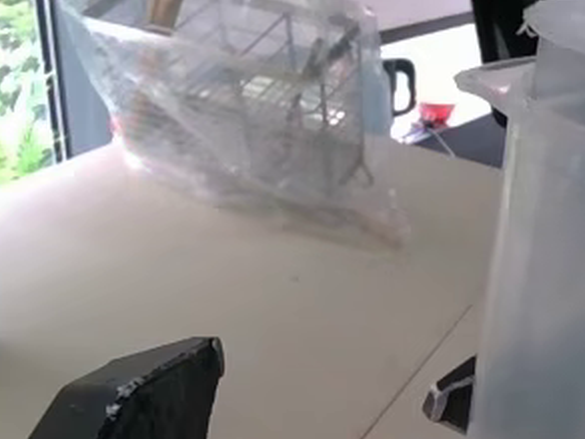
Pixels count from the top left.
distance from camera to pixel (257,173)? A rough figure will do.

I'd estimate 0.59 m.

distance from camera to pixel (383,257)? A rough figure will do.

I'd estimate 0.58 m.

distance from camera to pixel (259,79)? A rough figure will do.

I'd estimate 0.55 m.

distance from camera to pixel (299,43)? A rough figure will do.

I'd estimate 0.53 m.

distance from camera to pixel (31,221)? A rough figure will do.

I'd estimate 0.59 m.

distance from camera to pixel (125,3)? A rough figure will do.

I'd estimate 0.58 m.

